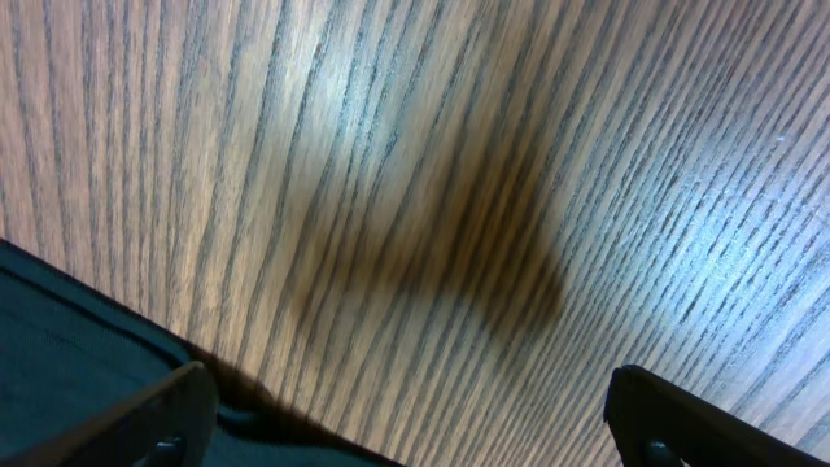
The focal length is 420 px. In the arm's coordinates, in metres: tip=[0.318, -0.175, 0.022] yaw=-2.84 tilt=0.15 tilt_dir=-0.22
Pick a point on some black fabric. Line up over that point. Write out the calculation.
Black fabric: pixel (84, 352)
Spot straight below the gripper: (424, 315)
Offset right in the picture ≈ -0.120 m
Offset up in the picture ≈ -0.026 m
Picture right, in the arm's axes = (cos(yaw), sin(yaw)) = (cos(-2.84), sin(-2.84)) = (-0.955, -0.297)
Picture up, in the arm's axes = (-sin(yaw), cos(yaw)) = (0.297, -0.955)
Move = offset right × picture right + offset up × picture up = -0.120 × (-0.955, -0.297) + (-0.026) × (0.297, -0.955) = (0.107, 0.060) m
Target = tip + move = (0.318, -0.175) + (0.107, 0.060) = (0.425, -0.115) m
Length of the move = √(0.107² + 0.060²) = 0.123 m
Lined up before the move (within 0.02 m)? 0.123 ≥ 0.02, so no
